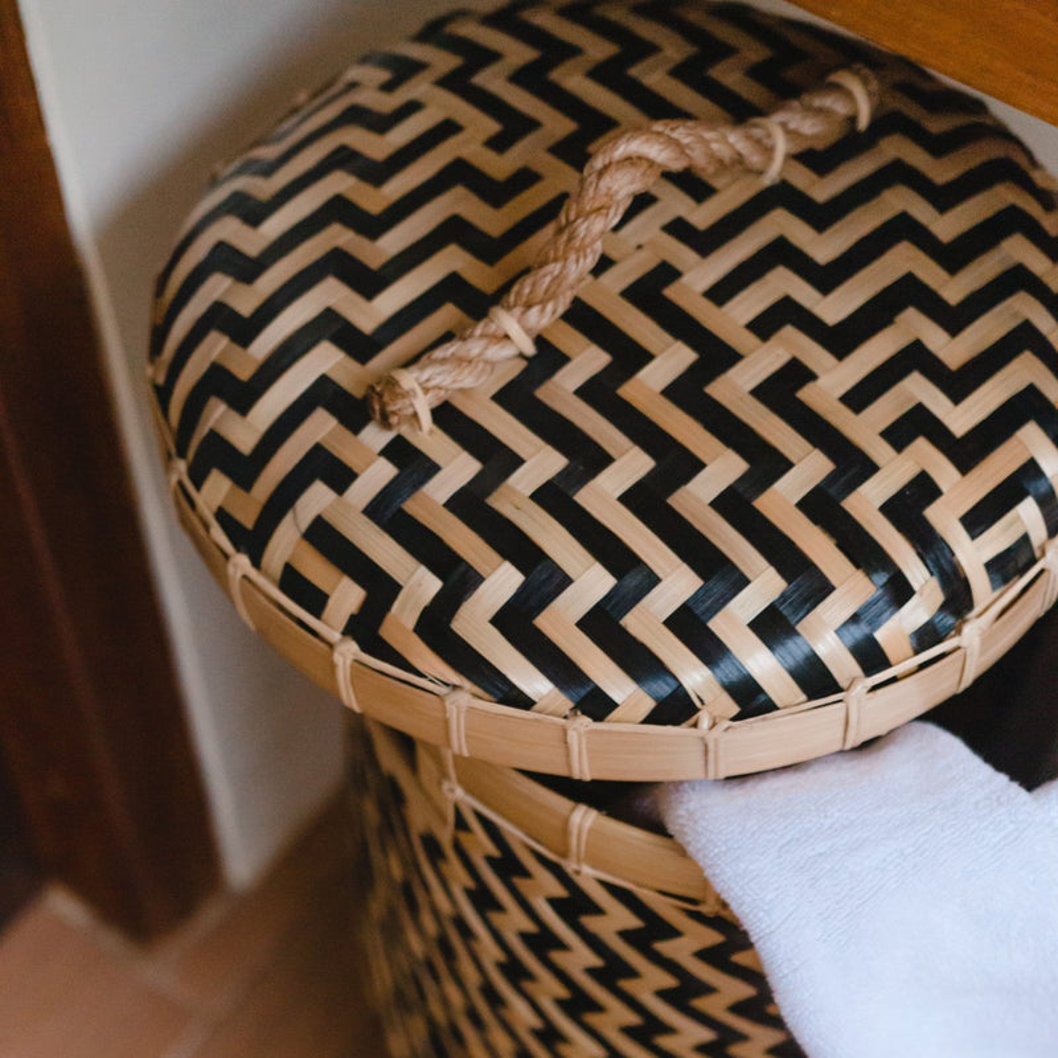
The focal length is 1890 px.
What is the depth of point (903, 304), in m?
0.680
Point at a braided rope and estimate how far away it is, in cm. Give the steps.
Pixel: (602, 213)
Edge pixels: (372, 407), (860, 66)
Size in the image = √((860 − 372)² + (407 − 66)²) = 595 px
Actual size ≈ 21.0 cm
Distance = focal length × actual size ÷ size in the image = 1890 × 21.0 ÷ 595 = 66.7 cm
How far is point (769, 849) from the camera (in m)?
0.653
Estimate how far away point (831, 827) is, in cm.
65.8
